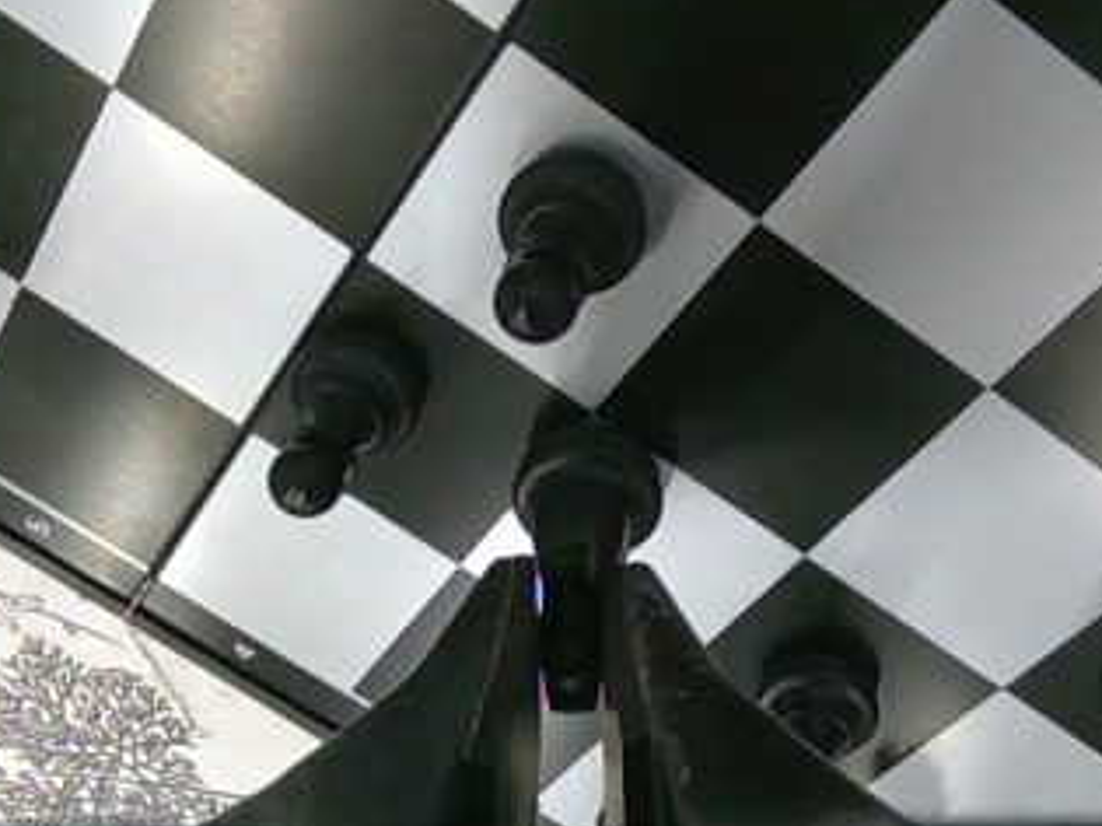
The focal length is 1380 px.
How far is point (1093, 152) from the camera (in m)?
0.13
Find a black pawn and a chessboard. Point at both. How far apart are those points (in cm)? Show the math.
Black pawn: at (571, 211), depth: about 14.1 cm
Chessboard: at (1023, 334), depth: about 14.5 cm
Difference across the image: about 4.9 cm
Depth difference = 14.5 - 14.1 = 0.4 cm
Distance = sqrt(difference across the image^2 + depth difference^2) = sqrt(4.9^2 + 0.4^2) = 4.9 cm
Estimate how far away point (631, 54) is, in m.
0.14
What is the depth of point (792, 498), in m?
0.16
